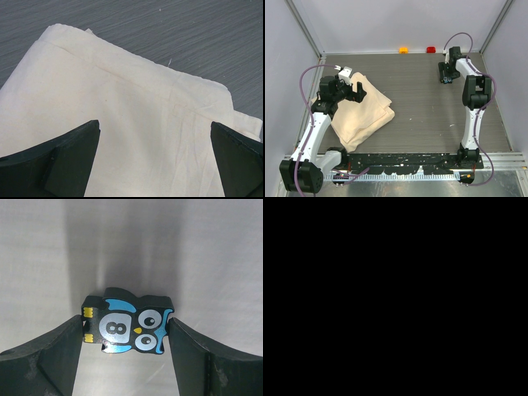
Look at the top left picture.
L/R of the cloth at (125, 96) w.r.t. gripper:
left
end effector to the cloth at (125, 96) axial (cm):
9.5
